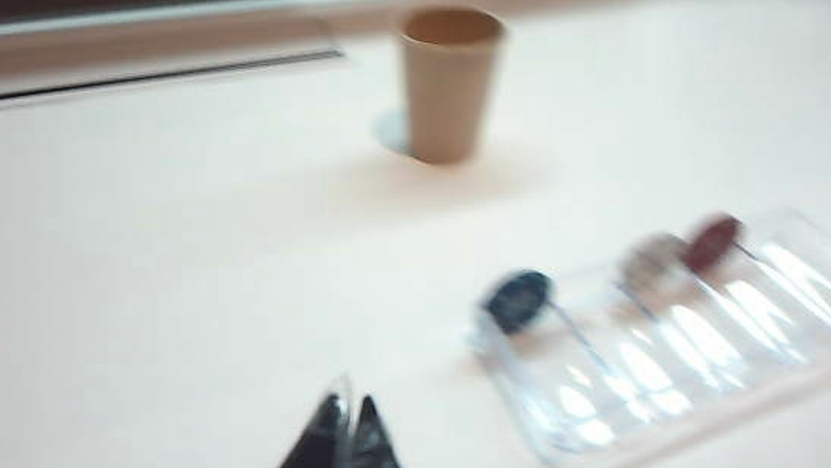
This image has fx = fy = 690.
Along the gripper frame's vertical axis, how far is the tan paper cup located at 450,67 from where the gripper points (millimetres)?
82 millimetres down
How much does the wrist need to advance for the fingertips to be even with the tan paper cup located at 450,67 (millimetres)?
327 millimetres
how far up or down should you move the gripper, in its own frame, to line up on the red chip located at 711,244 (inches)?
5.8 inches down
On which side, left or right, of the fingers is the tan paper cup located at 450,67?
right
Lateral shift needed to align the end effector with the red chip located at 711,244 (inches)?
6.6 inches to the right
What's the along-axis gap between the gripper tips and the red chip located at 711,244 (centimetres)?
23.8 centimetres
